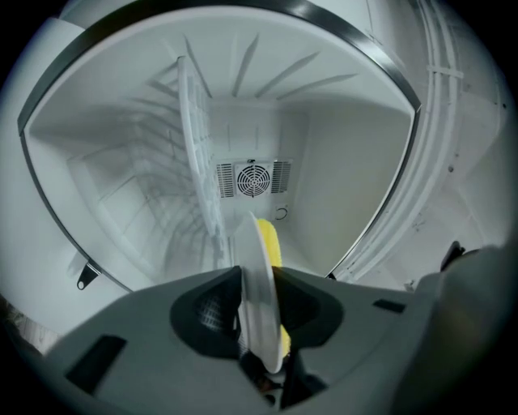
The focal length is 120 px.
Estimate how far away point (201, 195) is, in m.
0.102
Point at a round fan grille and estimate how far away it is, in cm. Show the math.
Pixel: (254, 177)
Endpoints: (242, 192), (264, 169)
Size in the image = √((264 − 242)² + (192 − 169)²) = 32 px
Real size ≈ 7.7 cm
Distance = focal length × real size ÷ size in the image = 120 × 7.7 ÷ 32 = 28.9 cm
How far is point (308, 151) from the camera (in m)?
0.265
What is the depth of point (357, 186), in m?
0.167
